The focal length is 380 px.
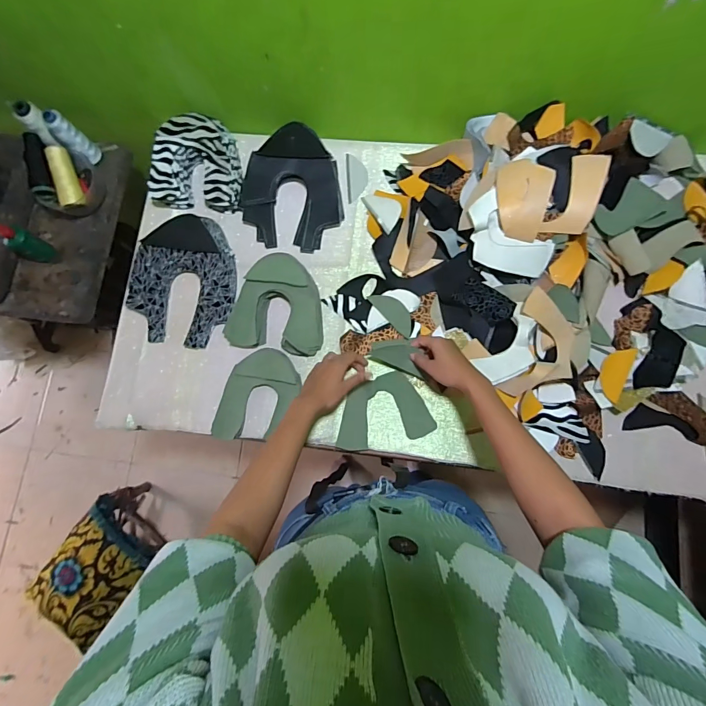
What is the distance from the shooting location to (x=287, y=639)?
20.9 cm

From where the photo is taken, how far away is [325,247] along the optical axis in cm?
73.5

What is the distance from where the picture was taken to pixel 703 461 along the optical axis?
0.61 meters

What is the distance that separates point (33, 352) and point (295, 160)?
1.38 m

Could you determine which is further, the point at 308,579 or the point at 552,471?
the point at 552,471

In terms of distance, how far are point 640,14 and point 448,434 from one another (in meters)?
0.63

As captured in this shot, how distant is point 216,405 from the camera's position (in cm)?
68.6

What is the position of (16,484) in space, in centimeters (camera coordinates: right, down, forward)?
(-122.2, 47.6, 139.3)

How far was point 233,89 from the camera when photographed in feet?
2.22

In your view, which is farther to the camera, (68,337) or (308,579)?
(68,337)

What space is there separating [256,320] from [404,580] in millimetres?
526

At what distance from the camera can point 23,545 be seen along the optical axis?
134.8cm

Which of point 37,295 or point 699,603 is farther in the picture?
point 699,603

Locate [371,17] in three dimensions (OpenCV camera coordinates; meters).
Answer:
(0.026, -0.471, 0.539)

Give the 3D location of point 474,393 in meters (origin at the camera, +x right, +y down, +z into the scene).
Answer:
(0.164, 0.055, 0.521)

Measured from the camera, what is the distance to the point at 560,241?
2.050 ft

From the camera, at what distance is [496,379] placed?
24.91 inches

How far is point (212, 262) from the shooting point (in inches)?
27.54

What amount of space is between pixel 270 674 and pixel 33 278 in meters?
0.87

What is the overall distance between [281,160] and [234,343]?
35.4 centimetres

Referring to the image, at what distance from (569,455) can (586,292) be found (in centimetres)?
27.6

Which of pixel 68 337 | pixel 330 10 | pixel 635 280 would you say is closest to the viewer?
pixel 330 10

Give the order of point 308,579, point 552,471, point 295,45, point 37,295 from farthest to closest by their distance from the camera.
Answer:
1. point 37,295
2. point 295,45
3. point 552,471
4. point 308,579
